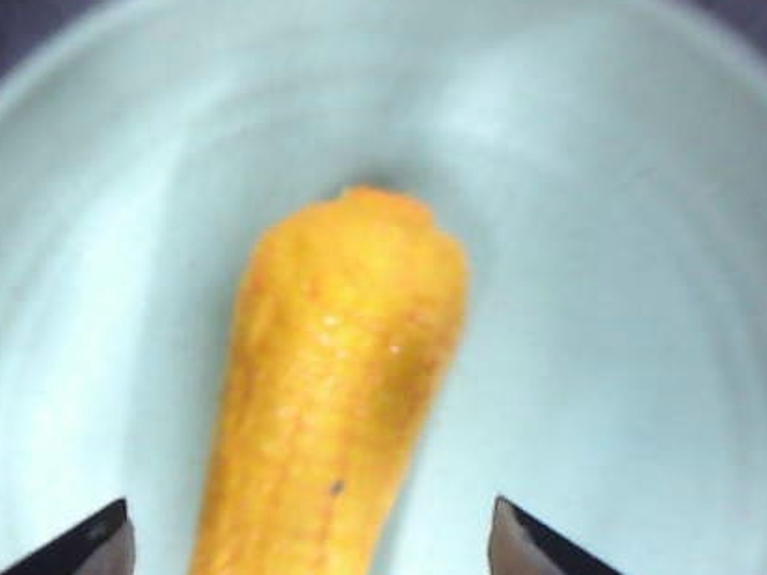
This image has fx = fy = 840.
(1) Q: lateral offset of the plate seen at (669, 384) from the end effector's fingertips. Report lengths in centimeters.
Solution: 7.4 cm right.
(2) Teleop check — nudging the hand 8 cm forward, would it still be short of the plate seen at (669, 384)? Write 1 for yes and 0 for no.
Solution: 0
